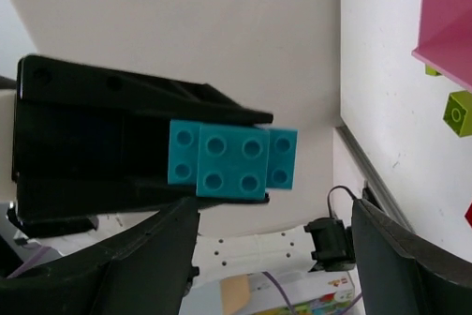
What is the Euclidean distance from the gripper fingertips to the cyan lego at (233, 152) (cm)? 3.1 cm
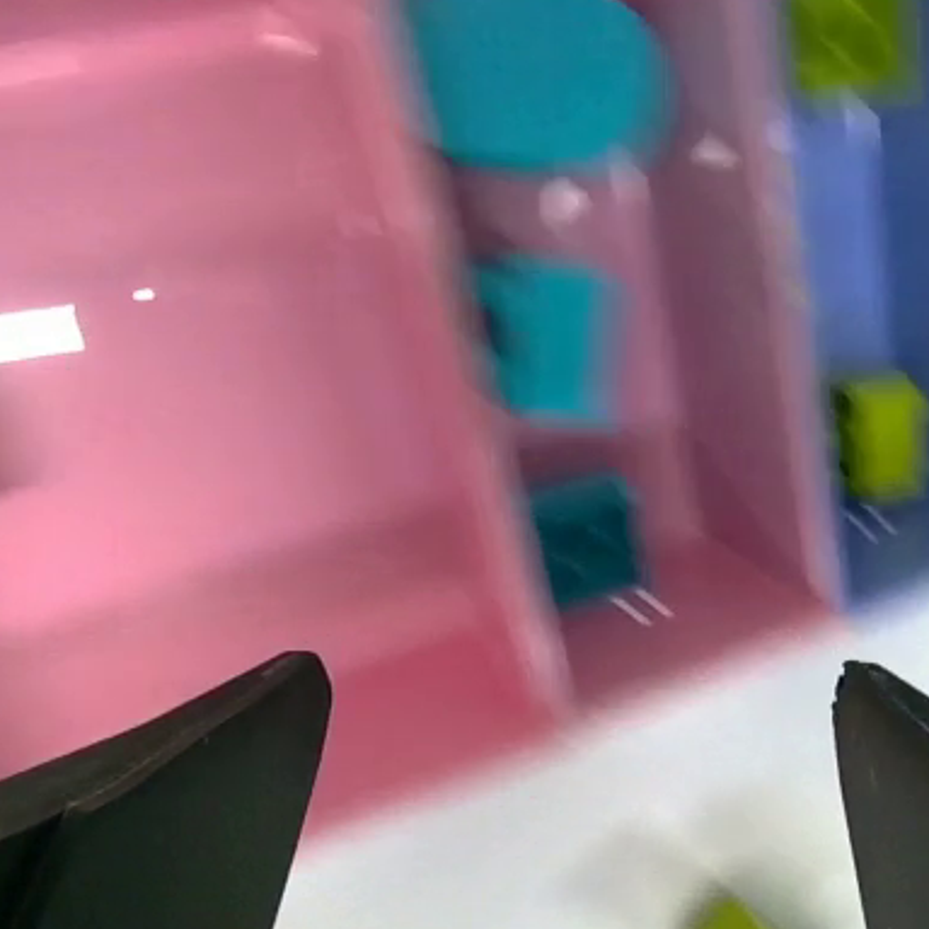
What is the Euclidean distance from the gripper fingertips to the small yellow-green plastic brick at (852, 30) (cm)? 19.2 cm
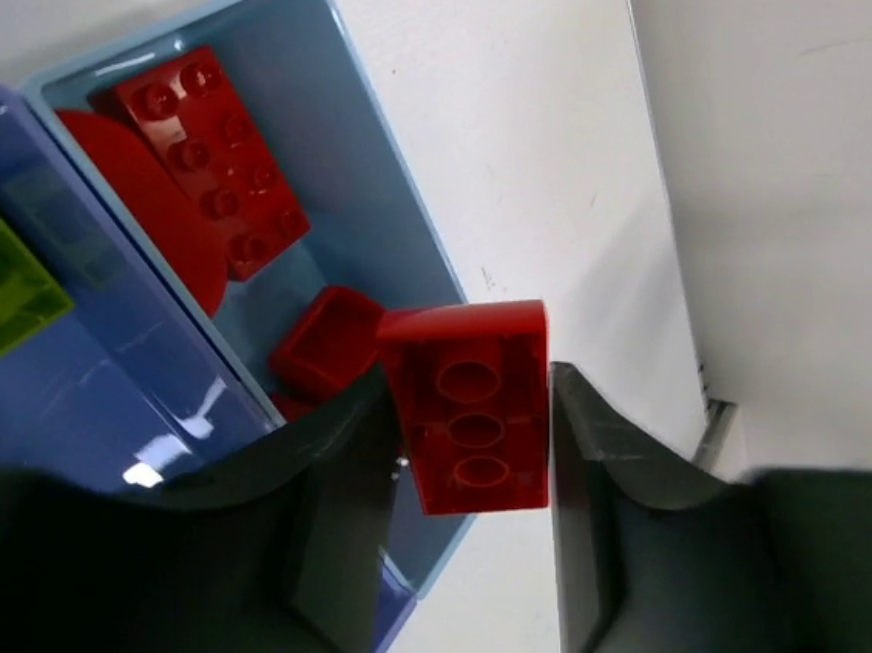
What is the Euclidean distance from the gripper fingertips to the yellow-green lego at (33, 298) (cm)? 10.7 cm
